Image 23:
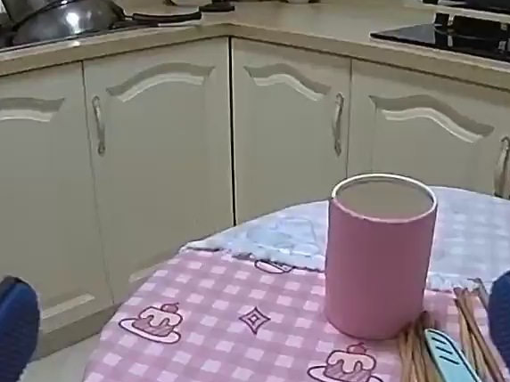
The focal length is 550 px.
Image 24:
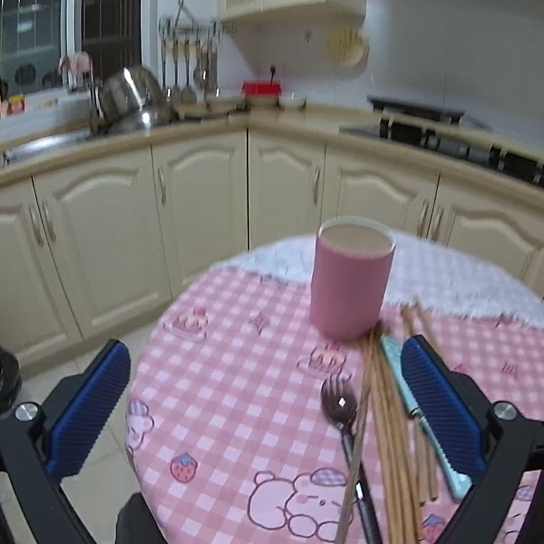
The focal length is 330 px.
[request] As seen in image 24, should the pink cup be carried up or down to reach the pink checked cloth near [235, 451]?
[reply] Down
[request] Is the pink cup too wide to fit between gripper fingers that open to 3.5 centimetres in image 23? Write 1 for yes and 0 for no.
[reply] 1
